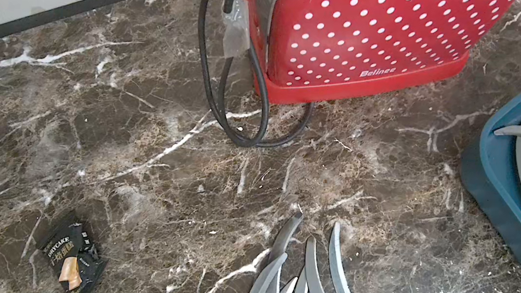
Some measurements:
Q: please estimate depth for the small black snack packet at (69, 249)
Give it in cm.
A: 33.8 centimetres.
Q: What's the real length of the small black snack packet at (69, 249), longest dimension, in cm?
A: 7.7 centimetres.
